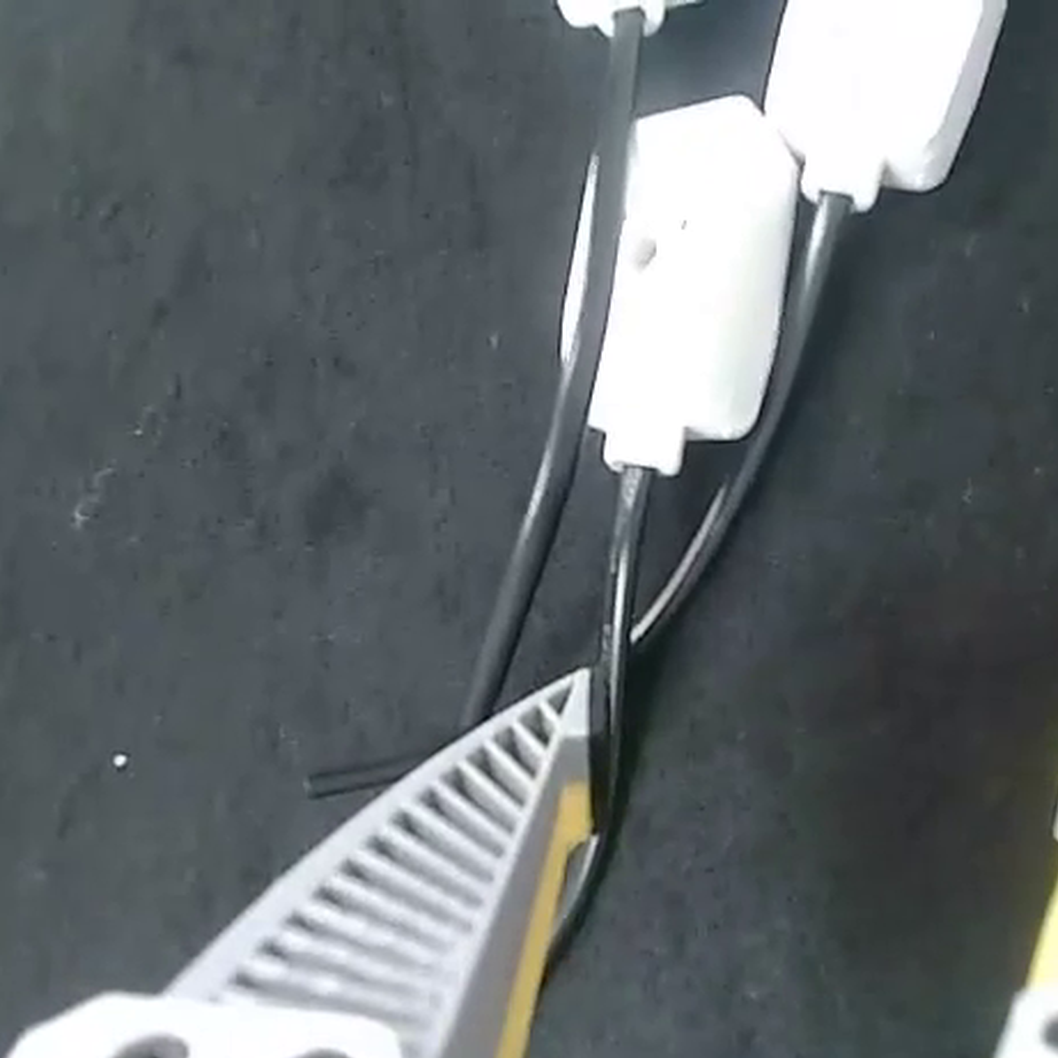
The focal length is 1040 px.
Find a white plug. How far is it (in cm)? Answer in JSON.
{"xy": [873, 79], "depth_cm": 15.6}
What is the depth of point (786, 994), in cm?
14.8
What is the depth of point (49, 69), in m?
0.23
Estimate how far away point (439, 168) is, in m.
0.20
